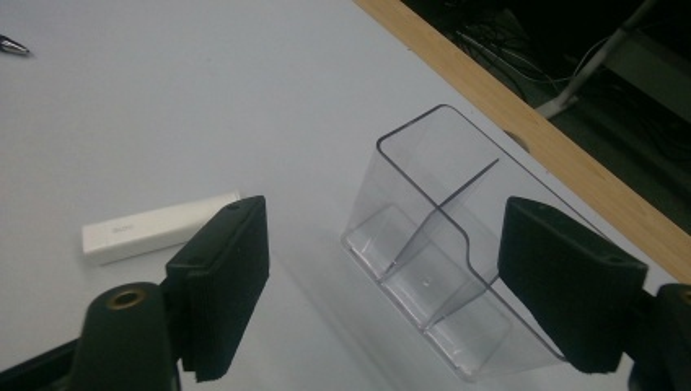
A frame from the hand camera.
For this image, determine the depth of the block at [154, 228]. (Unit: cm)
20.9 cm.
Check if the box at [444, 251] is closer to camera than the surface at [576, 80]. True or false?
True
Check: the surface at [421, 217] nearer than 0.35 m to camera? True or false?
True
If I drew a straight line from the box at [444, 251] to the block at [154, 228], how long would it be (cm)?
approx 16.5 cm
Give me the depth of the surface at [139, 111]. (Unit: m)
The depth is 0.279 m.
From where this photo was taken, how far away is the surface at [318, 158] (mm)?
It's about 290 mm away.
